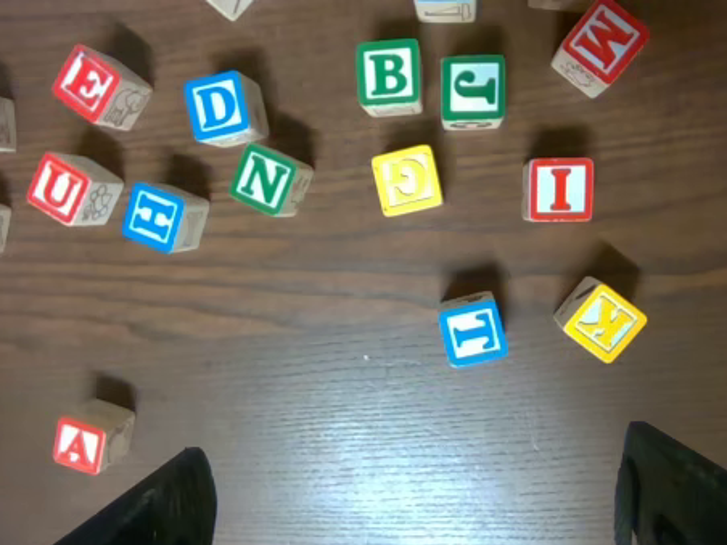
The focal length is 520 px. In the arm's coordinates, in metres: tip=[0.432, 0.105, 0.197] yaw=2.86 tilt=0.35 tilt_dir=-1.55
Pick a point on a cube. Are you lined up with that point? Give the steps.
Cube: pixel (81, 442)
Where the gripper would land: (439, 323)
Error right in the picture: about -0.208 m
Error up in the picture: about -0.078 m
Picture right, in the arm's axes = (cos(yaw), sin(yaw)) = (cos(2.86), sin(2.86)) = (-0.961, 0.278)
Picture up, in the arm's axes = (-sin(yaw), cos(yaw)) = (-0.278, -0.961)
Move = error right * picture right + error up * picture up = -0.208 * (-0.961, 0.278) + (-0.078) * (-0.278, -0.961) = (0.222, 0.017) m
New position = tip + move = (0.432, 0.105) + (0.222, 0.017) = (0.654, 0.122) m
Distance to move = sqrt(0.222^2 + 0.017^2) = 0.223 m
Lined up (within 0.02 m)? 0.223 >= 0.02, so no
